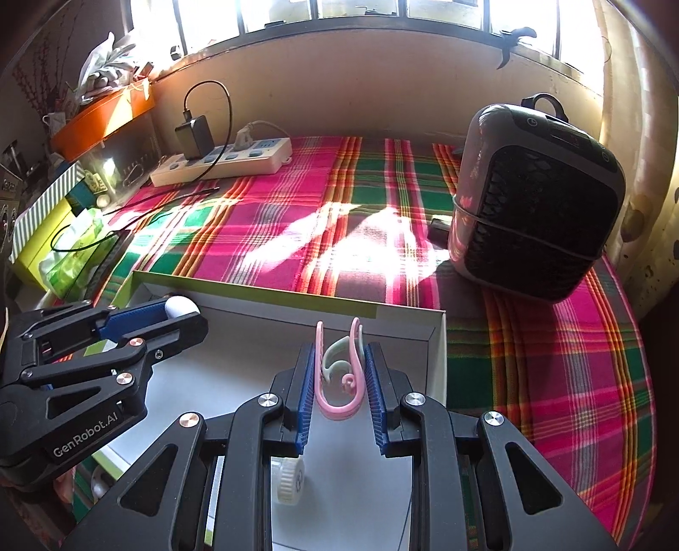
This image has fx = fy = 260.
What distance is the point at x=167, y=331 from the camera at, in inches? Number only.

4.4

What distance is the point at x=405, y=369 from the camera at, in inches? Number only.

5.8

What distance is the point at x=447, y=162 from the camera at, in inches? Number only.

12.4

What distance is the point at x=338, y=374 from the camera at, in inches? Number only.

4.8

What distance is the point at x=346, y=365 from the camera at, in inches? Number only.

4.6

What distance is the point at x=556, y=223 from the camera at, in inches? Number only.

4.3

